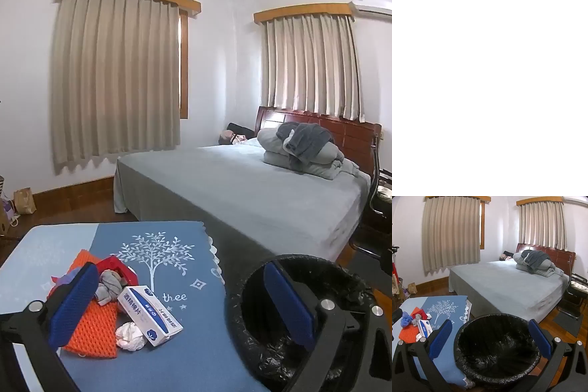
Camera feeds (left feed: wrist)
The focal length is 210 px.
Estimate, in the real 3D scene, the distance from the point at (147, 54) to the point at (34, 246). 2313 mm.
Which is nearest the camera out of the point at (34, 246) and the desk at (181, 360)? The desk at (181, 360).
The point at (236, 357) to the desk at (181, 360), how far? 86 mm.
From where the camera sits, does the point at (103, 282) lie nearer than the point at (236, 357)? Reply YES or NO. NO.
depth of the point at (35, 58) 1227 mm.
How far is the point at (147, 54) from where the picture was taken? 1910 mm.
